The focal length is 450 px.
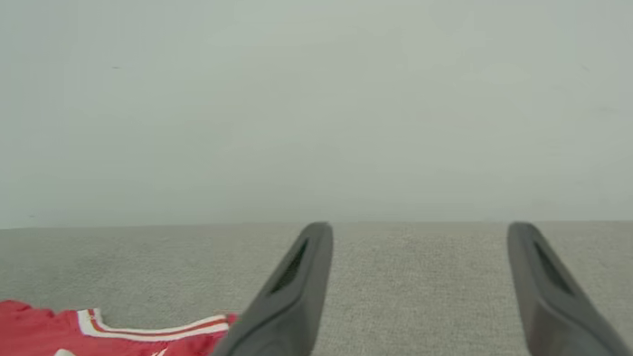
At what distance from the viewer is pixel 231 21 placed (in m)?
0.611

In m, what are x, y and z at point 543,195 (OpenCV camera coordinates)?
(0.305, 0.022, 0.552)

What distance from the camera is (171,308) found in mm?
360

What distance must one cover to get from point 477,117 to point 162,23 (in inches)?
16.99

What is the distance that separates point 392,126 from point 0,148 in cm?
64.9

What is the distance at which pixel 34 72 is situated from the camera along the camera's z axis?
74.2cm

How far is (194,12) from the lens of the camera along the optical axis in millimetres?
623

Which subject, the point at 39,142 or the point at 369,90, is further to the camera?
the point at 39,142

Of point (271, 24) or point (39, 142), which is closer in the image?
point (271, 24)

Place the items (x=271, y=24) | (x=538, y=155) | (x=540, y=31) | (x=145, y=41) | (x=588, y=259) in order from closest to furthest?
1. (x=588, y=259)
2. (x=540, y=31)
3. (x=538, y=155)
4. (x=271, y=24)
5. (x=145, y=41)

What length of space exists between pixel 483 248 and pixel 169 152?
51.1cm

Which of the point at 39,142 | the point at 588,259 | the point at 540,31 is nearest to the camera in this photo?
the point at 588,259

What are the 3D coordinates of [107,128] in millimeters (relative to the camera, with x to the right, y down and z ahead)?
(-305, -72, 737)

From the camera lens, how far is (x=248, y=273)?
0.392 m

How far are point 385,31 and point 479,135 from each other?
0.176m

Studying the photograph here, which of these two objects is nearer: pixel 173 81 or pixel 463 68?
pixel 463 68

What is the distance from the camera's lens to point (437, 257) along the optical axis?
36.1 cm

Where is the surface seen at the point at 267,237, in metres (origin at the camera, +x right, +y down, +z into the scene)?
(-0.048, 0.060, 0.463)

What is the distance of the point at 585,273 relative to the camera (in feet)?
0.996

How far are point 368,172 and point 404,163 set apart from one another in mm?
54

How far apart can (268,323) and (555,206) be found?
0.573m

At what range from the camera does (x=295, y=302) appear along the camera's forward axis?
8.7 cm

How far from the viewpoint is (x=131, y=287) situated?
403 millimetres
